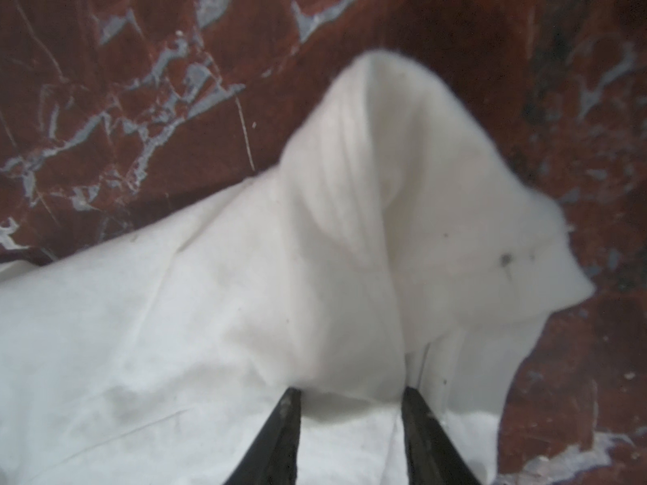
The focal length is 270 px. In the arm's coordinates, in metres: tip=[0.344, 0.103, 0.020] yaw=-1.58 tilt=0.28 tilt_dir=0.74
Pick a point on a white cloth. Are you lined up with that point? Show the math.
White cloth: at (124, 336)
Where the gripper would land: (345, 399)
Gap right in the image ≈ -0.079 m
Gap up in the image ≈ 0.018 m
Image right, in the arm's axes = (cos(yaw), sin(yaw)) = (cos(-1.58), sin(-1.58)) = (-0.009, -1.000)
Image up, in the arm's axes = (-sin(yaw), cos(yaw)) = (1.000, -0.009)
Move = gap right × image right + gap up × image up = -0.079 × (-0.009, -1.000) + 0.018 × (1.000, -0.009) = (0.019, 0.079) m
Goal = tip + move = (0.344, 0.103) + (0.019, 0.079) = (0.363, 0.182) m
Length of the move = √(0.019² + 0.079²) = 0.081 m
Lined up (within 0.02 m)? 0.081 ≥ 0.02, so no
